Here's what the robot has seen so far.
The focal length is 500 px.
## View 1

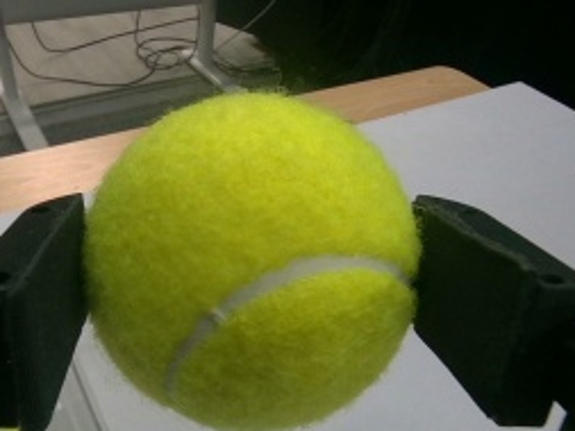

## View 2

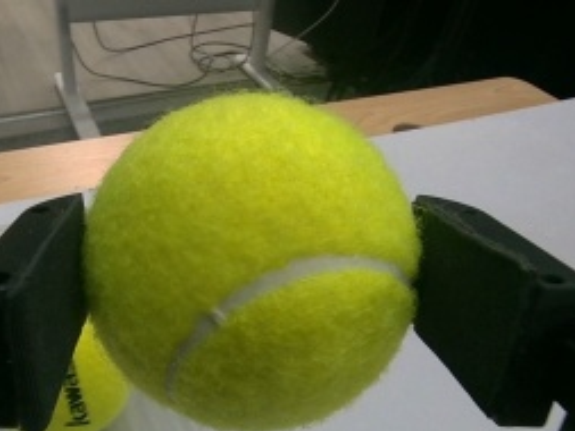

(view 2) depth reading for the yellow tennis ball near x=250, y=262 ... 6.6 centimetres.
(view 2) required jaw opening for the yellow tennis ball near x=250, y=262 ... 5.6 centimetres.
